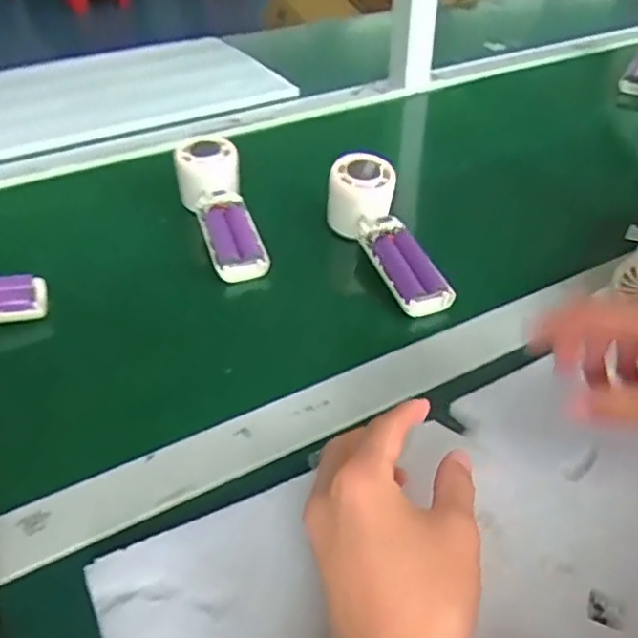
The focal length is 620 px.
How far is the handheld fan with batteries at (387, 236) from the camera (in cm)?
51.4
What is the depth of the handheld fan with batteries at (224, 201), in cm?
54.9
